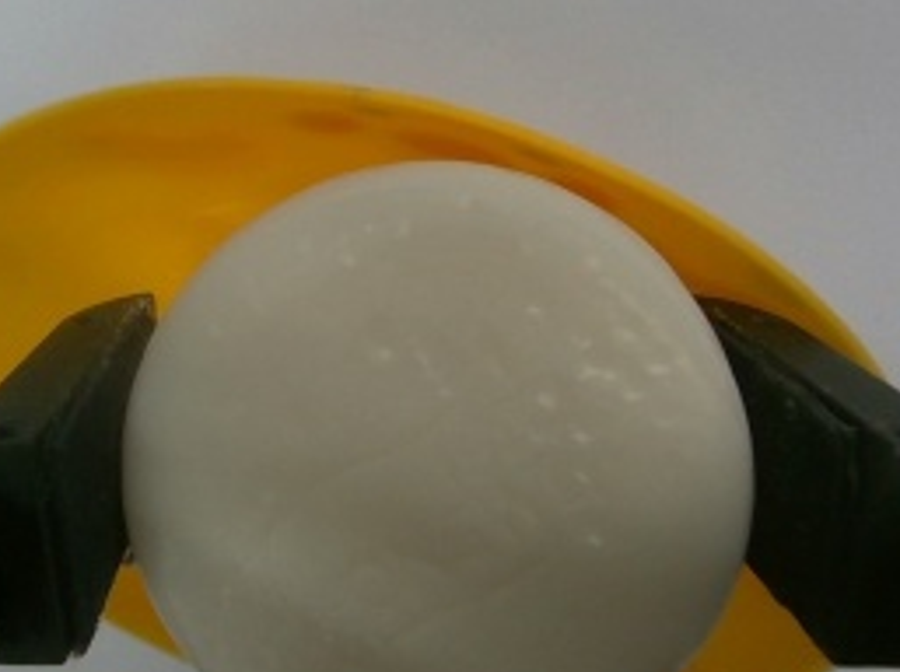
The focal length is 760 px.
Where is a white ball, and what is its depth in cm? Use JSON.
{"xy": [442, 470], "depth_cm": 7.2}
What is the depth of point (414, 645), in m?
0.073
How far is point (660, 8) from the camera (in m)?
0.130
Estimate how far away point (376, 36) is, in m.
0.138
